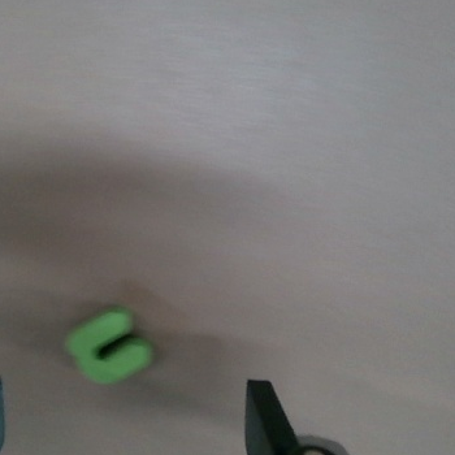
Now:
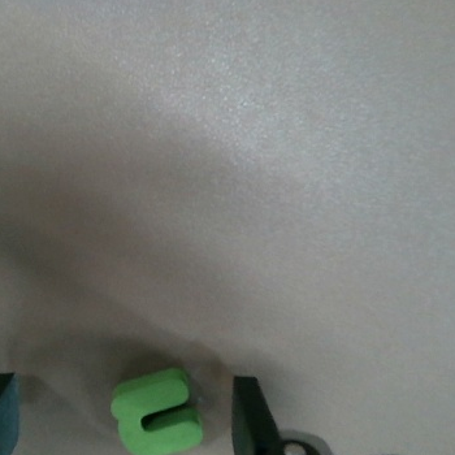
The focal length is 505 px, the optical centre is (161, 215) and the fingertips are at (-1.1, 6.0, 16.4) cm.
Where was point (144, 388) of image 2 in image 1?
[92, 325]
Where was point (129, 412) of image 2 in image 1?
[84, 347]
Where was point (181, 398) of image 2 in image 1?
[125, 328]
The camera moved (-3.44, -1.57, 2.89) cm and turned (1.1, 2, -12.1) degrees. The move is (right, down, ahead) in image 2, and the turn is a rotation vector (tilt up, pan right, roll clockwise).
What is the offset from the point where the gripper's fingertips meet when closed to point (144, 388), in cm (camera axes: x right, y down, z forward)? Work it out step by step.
In image 1: (92, 325)
Lens distortion: small
Corrected for the turn = (92, 325) rotated by (-1.1, -2, 12.1) degrees = (51, 317)
Disparity in x = 51 - 144 = -93 px
Pixels from centre = 51 - 161 = -110 px
Depth = (focal length * move right - pixels from centre * move ahead) / disparity = (505 * (-3.44) - (-110) * 2.89) / (-93) = (-1737.2 - (-317.9)) / (-93) = -1419.3 / (-93) = 15.3 cm
Right of the camera = (x - centre x) * depth / focal length = (144 - 161) * 15.3 / 505 = -0.5 cm
Down from the camera = (y - centre y) * depth / focal length = (388 - 215) * 15.3 / 505 = 5.2 cm
From the fingertips = (right, down, depth) - fingertips = (-0.5, 5.2, 15.3) - (-1.1, 6.0, 16.4) = (0.6, -0.8, -1.1) cm
Would closing now pinch that exact spot? yes
